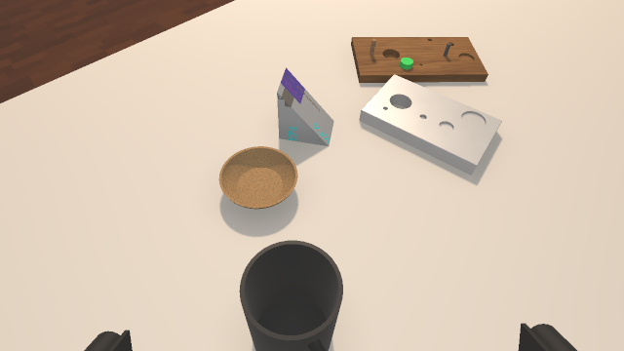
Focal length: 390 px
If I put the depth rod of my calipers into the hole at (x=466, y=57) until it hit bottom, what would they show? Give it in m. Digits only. 0.004
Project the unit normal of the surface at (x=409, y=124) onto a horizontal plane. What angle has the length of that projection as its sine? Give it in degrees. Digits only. 0
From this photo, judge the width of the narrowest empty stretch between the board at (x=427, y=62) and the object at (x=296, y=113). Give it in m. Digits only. 0.090
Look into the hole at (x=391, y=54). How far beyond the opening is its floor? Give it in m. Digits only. 0.010
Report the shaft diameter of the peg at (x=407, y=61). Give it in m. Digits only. 0.018
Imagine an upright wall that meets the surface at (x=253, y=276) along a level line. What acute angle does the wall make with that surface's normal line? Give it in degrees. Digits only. 90
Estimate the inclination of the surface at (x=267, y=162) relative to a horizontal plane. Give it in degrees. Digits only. 43
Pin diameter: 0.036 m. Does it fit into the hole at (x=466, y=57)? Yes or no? No.
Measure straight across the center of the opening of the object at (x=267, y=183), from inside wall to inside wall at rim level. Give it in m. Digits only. 0.080
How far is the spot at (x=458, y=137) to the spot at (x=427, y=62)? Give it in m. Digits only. 0.160
